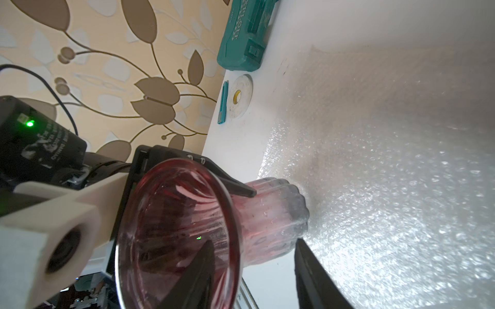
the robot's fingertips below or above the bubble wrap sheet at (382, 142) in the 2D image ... below
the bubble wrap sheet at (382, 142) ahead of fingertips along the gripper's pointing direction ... 14.1 cm
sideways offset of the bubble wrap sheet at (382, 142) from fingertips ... right by 16.6 cm
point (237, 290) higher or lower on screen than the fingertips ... lower
